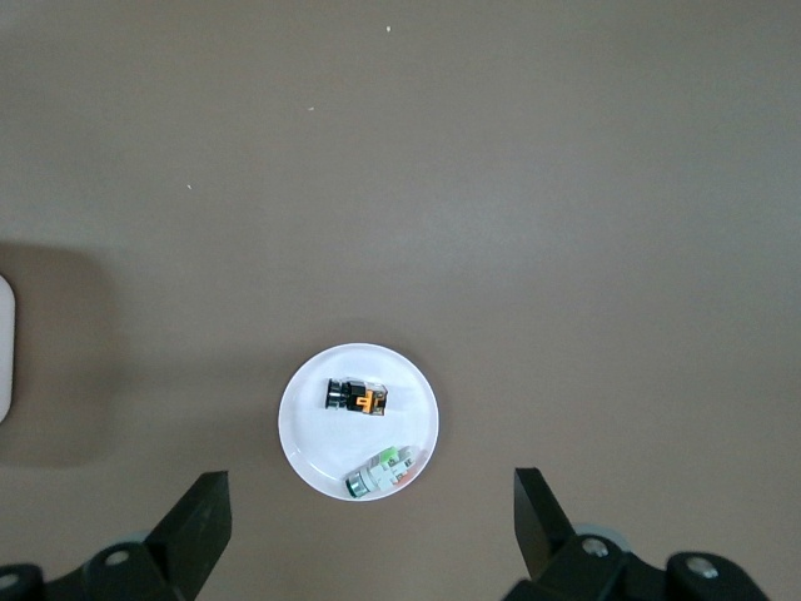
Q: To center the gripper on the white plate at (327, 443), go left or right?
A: left
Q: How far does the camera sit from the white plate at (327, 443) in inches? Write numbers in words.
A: twenty-two inches
